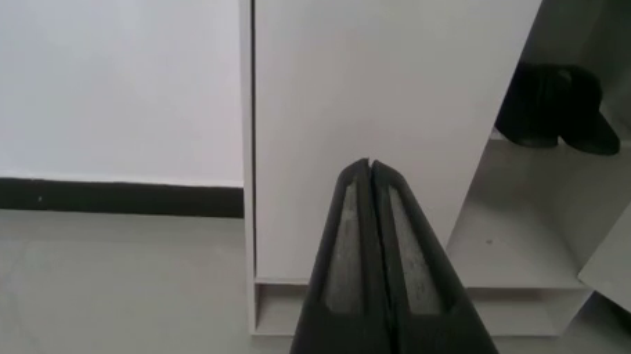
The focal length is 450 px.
The picture puts the point at (119,120) at a depth of 60.5cm.
Between the point at (623,184) and the point at (110,75), the one lying at greater depth is the point at (110,75).
The real-world distance between the point at (483,68) and the point at (379,125) is approximately 8.8cm.
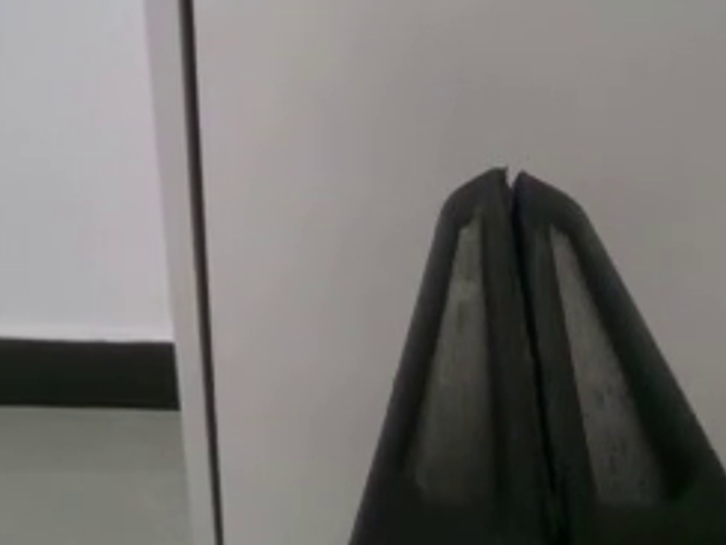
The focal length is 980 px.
The picture puts the point at (313,498) at a depth of 32.2cm.
Between the point at (254,263) and the point at (358,19), the one lying at greater depth is the point at (254,263).
The real-world distance between the point at (13,72) and the point at (43,415) is approximately 23.2cm.
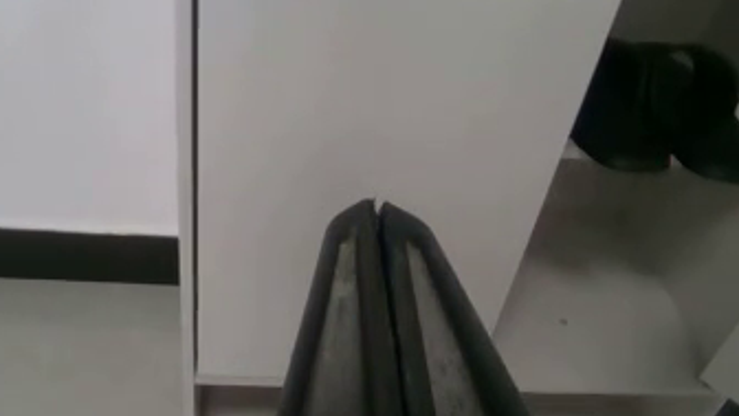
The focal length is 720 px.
The picture puts the point at (735,71) at a depth of 52.8cm.
Between the point at (14,329) and the point at (320,111), the one lying at greater depth is the point at (14,329).
The real-world distance between the point at (188,386) and the point at (735,71) is approximately 43.9cm.
